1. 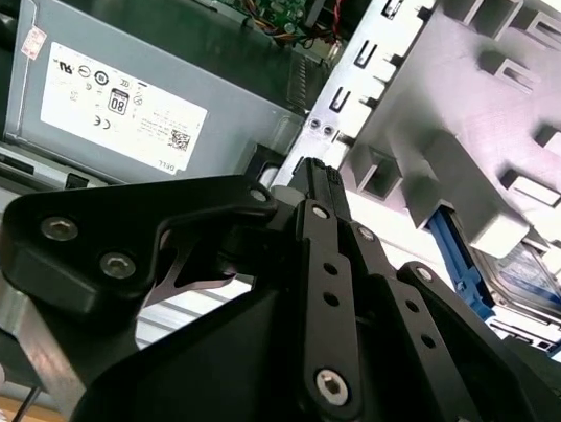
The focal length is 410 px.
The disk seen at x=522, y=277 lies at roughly 0.315m from the camera.
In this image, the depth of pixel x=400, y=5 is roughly 0.163m.
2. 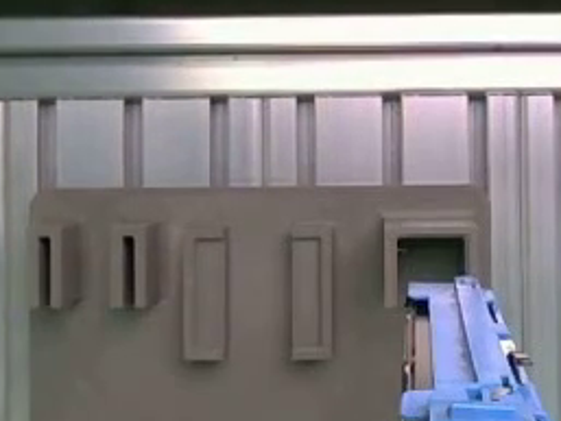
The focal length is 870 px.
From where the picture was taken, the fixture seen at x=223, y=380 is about 0.407m away.
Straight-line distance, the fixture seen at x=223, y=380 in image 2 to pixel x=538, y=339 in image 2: 0.144m.
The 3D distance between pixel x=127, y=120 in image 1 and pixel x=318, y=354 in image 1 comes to 0.179m.
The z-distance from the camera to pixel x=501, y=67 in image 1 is 0.309m.
